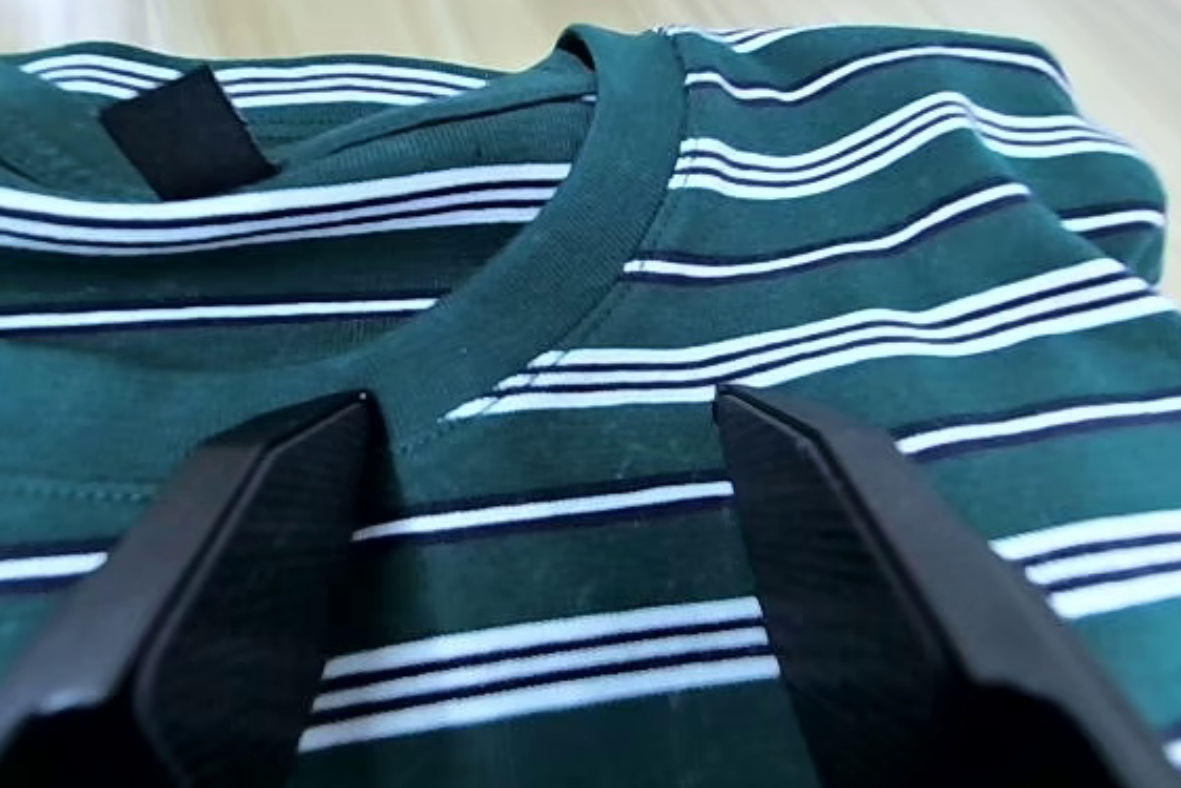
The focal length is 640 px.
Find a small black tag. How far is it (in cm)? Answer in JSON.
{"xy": [190, 127], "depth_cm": 10.9}
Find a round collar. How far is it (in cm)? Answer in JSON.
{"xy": [570, 249], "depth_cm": 11.5}
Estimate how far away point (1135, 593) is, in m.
0.102
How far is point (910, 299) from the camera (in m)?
0.124
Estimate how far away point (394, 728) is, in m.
0.084
